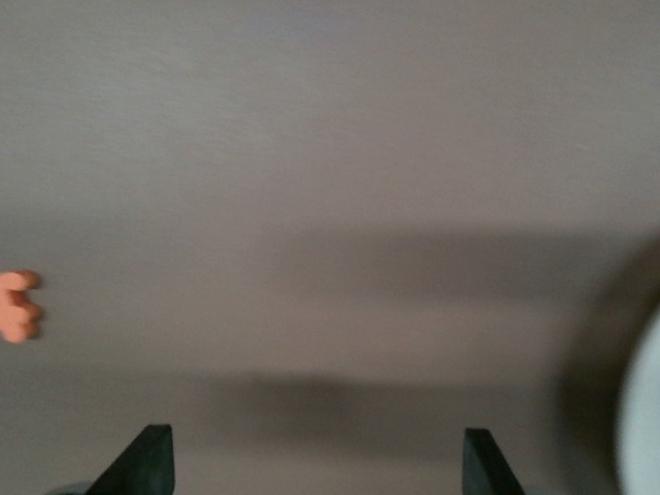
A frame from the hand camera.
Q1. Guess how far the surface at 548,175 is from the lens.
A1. 20.1 cm

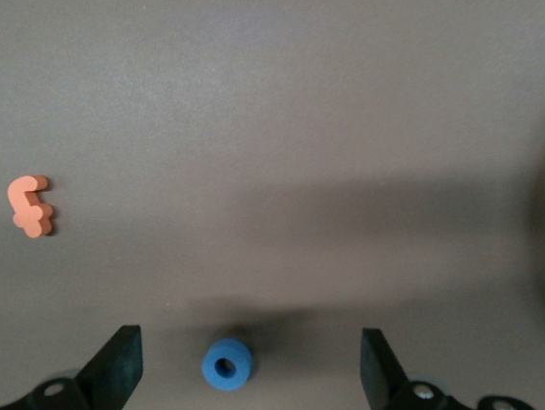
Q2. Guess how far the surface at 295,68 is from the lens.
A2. 17.3 cm

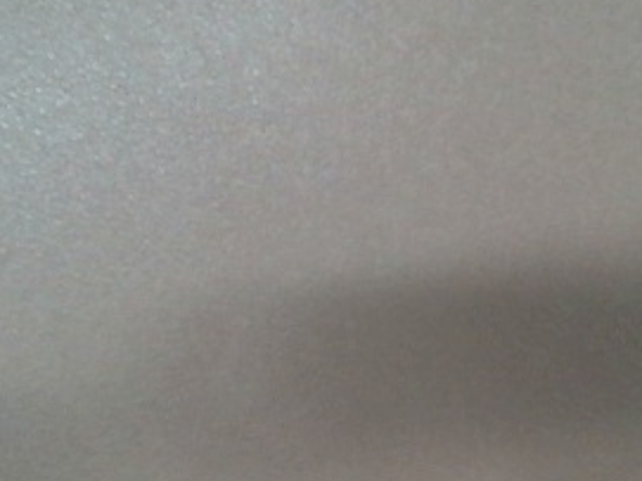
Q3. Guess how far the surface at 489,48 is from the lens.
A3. 14.5 cm

